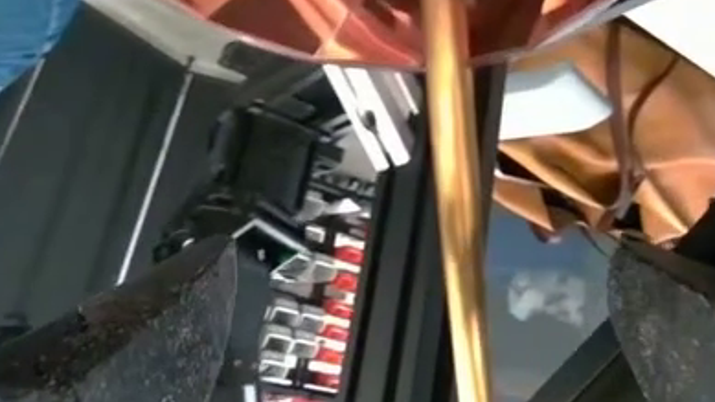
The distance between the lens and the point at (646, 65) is 0.833 meters.
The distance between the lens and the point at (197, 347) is 0.089 meters.
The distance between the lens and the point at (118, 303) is 0.078 meters.
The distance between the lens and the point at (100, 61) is 2.502 meters.
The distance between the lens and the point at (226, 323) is 0.102 meters.
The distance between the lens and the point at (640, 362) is 0.095 meters.
